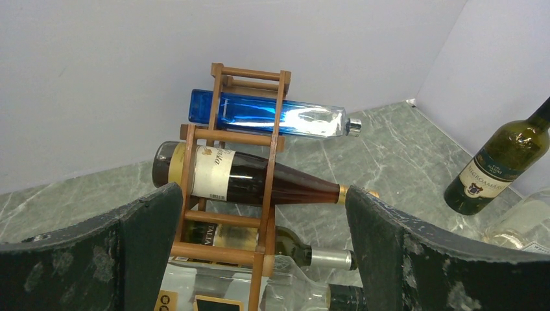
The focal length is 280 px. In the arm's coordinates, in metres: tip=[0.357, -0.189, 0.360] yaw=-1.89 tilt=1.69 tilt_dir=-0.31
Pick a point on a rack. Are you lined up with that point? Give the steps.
Rack: pixel (227, 136)
Going straight down, the gripper lands at: (254, 286)
Offset right in the image ≈ -0.045 m
Offset up in the image ≈ 0.181 m
Image right, in the arm's axes = (cos(yaw), sin(yaw)) = (cos(-1.89), sin(-1.89)) = (-0.314, -0.949)
Image up, in the arm's axes = (-sin(yaw), cos(yaw)) = (0.949, -0.314)
Move = offset right × image right + offset up × image up = -0.045 × (-0.314, -0.949) + 0.181 × (0.949, -0.314) = (0.186, -0.014) m
New position = tip + move = (0.357, -0.189) + (0.186, -0.014) = (0.543, -0.203) m
Length of the move = √(0.186² + (-0.014)²) = 0.187 m
Lined up (within 0.02 m)? 0.187 ≥ 0.02, so no
